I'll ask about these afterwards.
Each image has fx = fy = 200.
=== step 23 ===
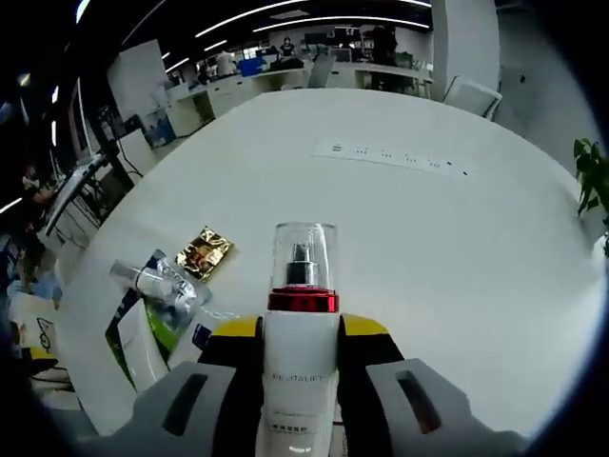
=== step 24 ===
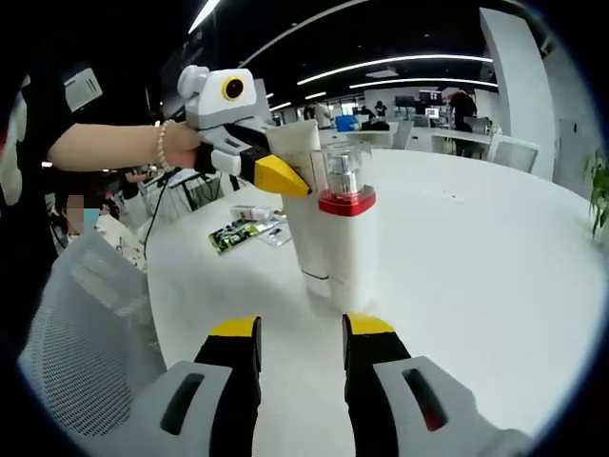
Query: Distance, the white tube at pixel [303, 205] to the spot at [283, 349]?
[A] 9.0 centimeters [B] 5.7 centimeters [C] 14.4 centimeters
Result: [C] 14.4 centimeters
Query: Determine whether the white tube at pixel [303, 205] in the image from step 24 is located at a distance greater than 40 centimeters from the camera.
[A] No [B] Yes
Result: [A] No
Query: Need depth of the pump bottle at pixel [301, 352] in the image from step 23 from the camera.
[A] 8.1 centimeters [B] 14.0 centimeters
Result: [A] 8.1 centimeters
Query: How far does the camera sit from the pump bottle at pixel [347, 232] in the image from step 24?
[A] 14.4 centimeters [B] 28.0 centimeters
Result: [A] 14.4 centimeters
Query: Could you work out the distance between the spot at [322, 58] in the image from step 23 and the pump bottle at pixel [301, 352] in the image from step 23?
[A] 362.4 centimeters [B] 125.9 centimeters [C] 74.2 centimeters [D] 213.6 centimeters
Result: [D] 213.6 centimeters
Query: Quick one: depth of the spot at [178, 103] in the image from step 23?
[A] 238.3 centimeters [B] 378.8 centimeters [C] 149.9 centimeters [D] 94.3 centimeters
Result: [A] 238.3 centimeters
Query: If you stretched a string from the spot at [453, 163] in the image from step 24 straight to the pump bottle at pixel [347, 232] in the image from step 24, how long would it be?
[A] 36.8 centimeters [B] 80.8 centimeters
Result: [B] 80.8 centimeters
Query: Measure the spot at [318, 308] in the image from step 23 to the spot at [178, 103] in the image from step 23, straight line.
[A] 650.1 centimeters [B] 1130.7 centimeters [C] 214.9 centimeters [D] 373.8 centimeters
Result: [D] 373.8 centimeters
